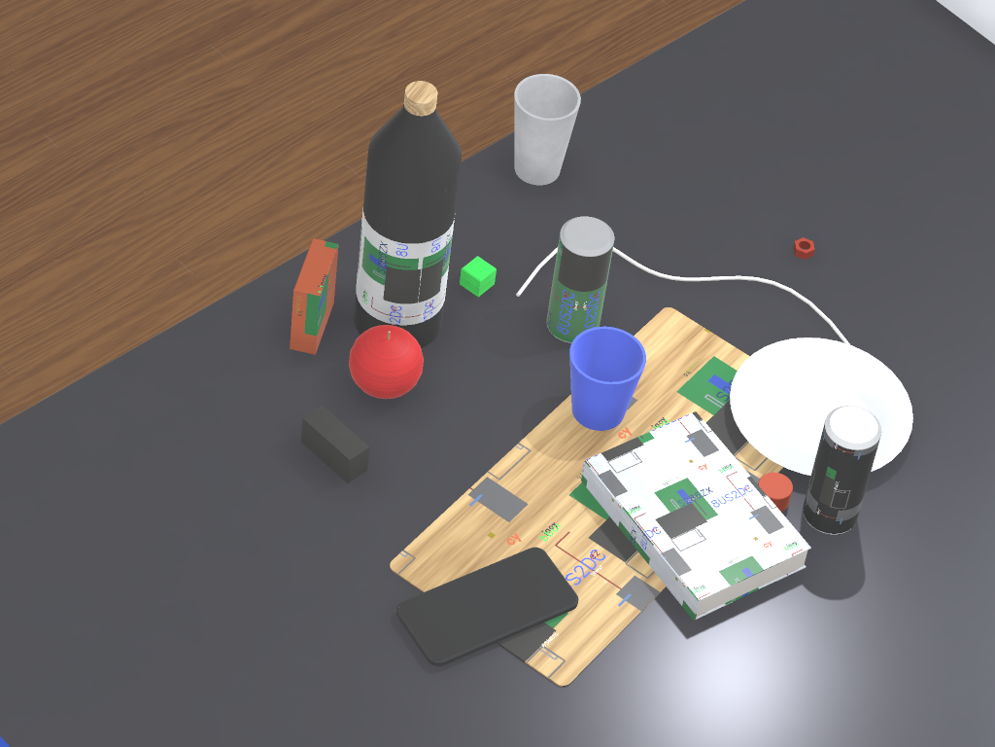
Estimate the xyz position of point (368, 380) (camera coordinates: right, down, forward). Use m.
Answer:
(-0.123, 0.007, 3.085)

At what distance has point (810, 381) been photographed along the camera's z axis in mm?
3183

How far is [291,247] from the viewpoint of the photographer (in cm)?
407.1

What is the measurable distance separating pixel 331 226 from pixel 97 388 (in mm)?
1037

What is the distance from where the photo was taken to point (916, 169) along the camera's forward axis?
3404 mm

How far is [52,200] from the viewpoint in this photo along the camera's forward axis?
4.086 m

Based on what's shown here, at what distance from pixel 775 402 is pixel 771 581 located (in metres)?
0.221

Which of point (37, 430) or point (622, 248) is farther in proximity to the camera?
point (622, 248)

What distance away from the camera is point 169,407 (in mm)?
3092

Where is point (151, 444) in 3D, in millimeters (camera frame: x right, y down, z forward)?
(-329, 68, 3059)

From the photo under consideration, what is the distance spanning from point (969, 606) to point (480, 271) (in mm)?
591

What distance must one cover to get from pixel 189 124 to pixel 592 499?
1.315 m

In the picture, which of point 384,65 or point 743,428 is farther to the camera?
point 384,65

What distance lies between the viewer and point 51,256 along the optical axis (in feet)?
13.198

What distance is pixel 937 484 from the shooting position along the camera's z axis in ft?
10.229

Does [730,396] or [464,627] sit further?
[730,396]

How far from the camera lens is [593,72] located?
4.335 metres
